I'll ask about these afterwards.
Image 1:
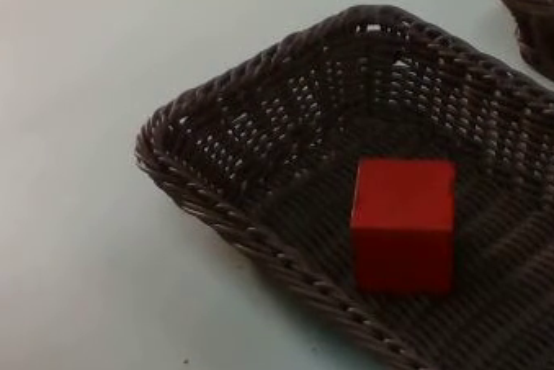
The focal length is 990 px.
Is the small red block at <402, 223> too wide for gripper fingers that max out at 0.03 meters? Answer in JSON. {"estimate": true}
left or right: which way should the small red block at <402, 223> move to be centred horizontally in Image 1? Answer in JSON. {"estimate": "left"}
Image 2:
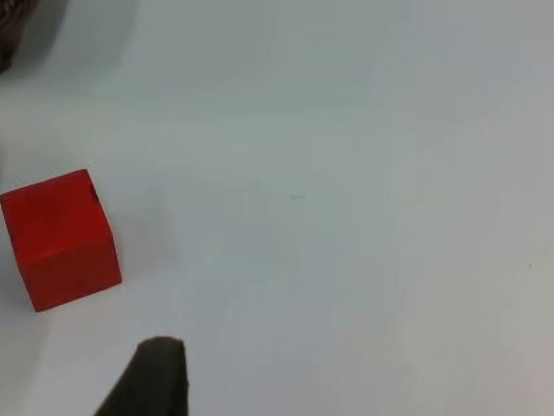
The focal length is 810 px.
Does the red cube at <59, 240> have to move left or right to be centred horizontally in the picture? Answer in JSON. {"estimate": "right"}
